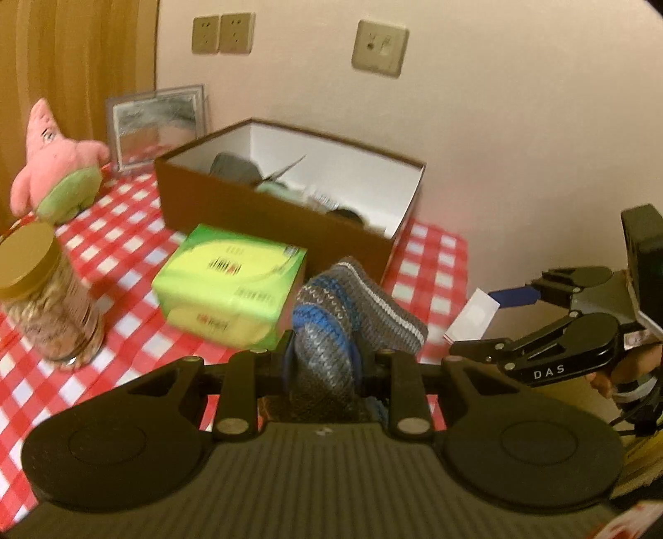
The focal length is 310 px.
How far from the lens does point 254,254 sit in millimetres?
296

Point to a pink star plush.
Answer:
[54, 166]

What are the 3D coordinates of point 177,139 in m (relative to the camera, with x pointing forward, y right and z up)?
(0.572, -0.313, 0.264)

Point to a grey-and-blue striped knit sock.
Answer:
(332,315)

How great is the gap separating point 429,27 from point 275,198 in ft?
1.219

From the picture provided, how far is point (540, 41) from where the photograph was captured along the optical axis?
28.9cm

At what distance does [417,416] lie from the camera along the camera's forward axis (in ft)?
0.207

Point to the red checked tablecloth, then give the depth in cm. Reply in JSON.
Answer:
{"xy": [124, 315], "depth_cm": 31.0}

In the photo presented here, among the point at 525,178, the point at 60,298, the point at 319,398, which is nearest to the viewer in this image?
the point at 319,398

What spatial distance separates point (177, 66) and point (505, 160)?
2.402ft

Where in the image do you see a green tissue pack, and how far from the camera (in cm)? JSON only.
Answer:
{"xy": [232, 282], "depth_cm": 26.6}

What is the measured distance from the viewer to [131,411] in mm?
57

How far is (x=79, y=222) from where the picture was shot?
42.0cm

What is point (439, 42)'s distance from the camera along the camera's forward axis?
0.367 meters

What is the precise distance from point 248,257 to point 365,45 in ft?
1.300

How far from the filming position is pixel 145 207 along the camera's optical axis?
1.565ft

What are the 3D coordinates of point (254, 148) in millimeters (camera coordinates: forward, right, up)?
(578, -138, 228)

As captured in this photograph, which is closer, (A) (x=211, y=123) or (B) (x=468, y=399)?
(B) (x=468, y=399)

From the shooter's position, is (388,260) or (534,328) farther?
(534,328)

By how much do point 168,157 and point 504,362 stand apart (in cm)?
46.4

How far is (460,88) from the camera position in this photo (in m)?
0.398
